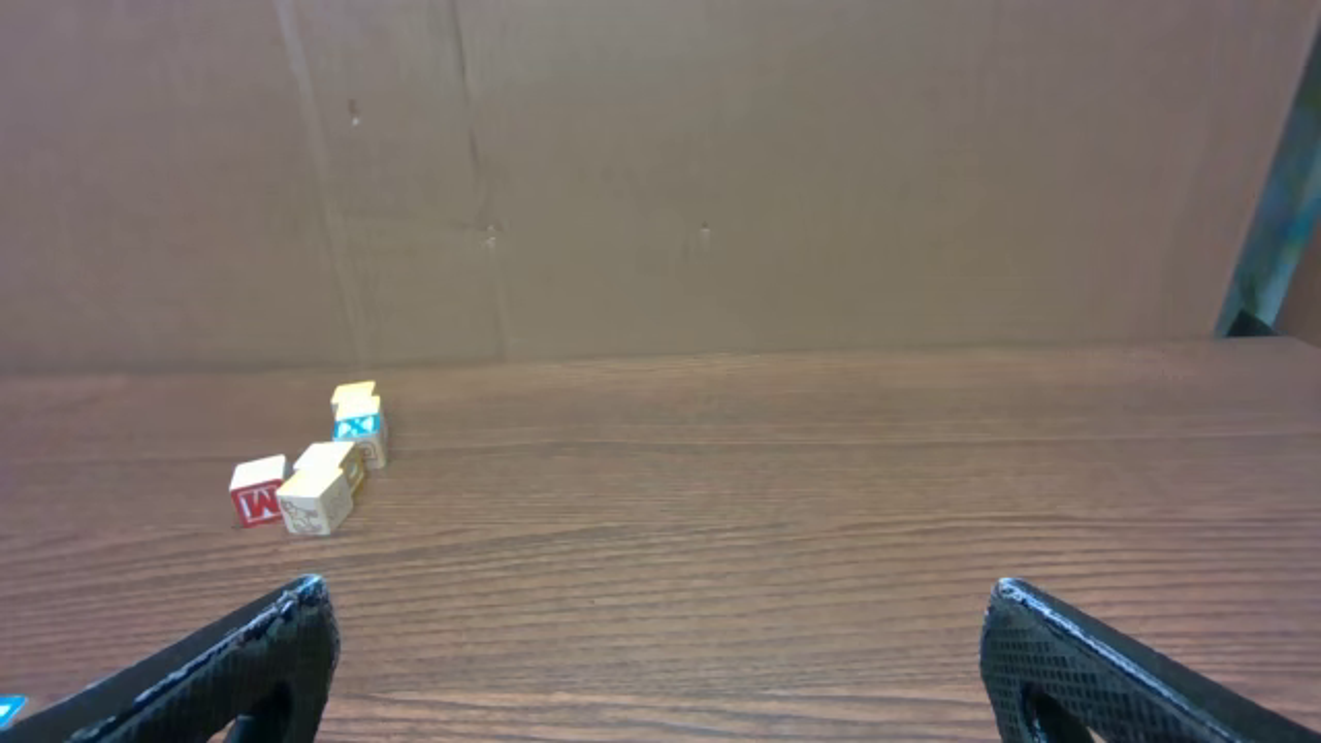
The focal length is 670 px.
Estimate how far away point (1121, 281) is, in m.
0.592
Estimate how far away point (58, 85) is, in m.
0.562
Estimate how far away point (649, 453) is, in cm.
48.2
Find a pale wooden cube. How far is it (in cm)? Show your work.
Pixel: (314, 494)
Edges: (314, 469), (314, 533)
Apparent size = 533 - 469 = 64 px
True size: about 3.9 cm
Distance from the camera = focal length * true size / apparent size = 670 * 3.9 / 64 = 40.8 cm
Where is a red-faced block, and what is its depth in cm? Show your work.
Pixel: (259, 475)
Edges: (255, 461), (266, 520)
Apparent size = sqrt((266 - 255)^2 + (520 - 461)^2) = 60 px
True size: about 3.9 cm
Distance from the camera = focal length * true size / apparent size = 670 * 3.9 / 60 = 43.5 cm
